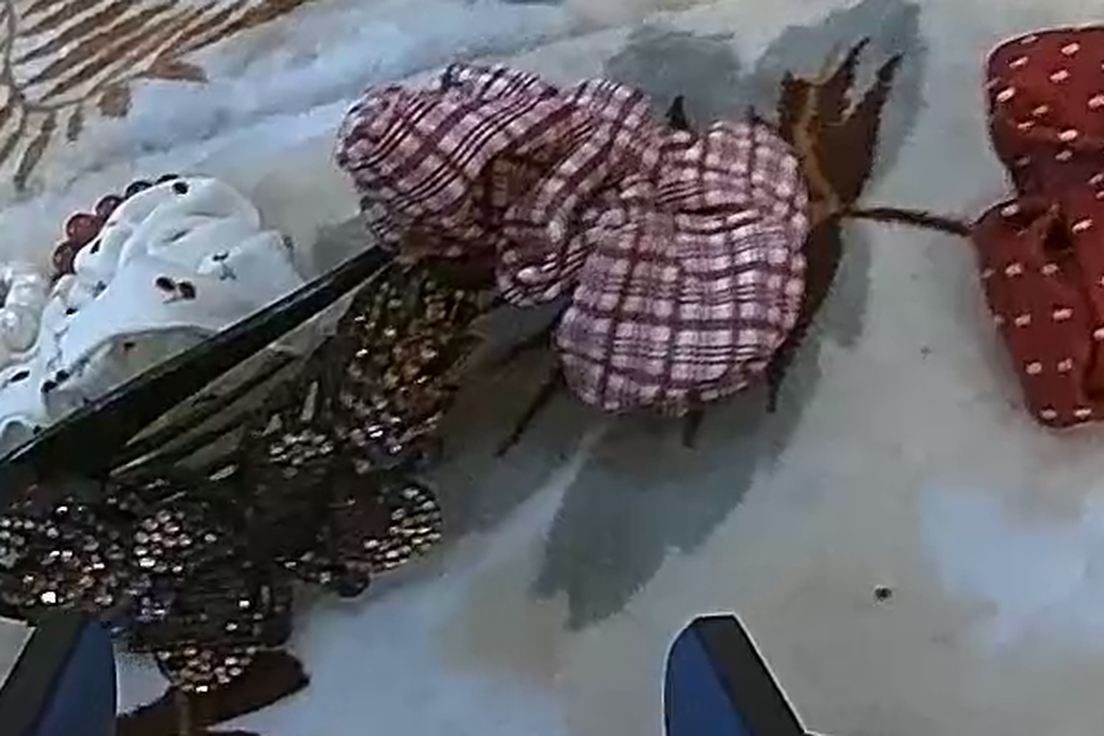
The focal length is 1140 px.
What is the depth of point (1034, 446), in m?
0.162
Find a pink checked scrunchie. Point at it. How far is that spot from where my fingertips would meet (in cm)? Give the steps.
Where the fingertips would meet: pixel (397, 651), depth ≈ 12.9 cm
Pink checked scrunchie: pixel (668, 241), depth ≈ 18.3 cm
Ahead = object depth − fingertip depth = 18.3 − 12.9 = 5.4 cm
Right of the fingertips ≈ 4.5 cm
Down from the fingertips ≈ -5.2 cm
Straight-line distance = √(ahead² + right² + down²) = √(5.4² + 4.5² + (-5.2)²) = 8.7 cm
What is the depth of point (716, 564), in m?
0.173
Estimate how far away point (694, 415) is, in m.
0.194
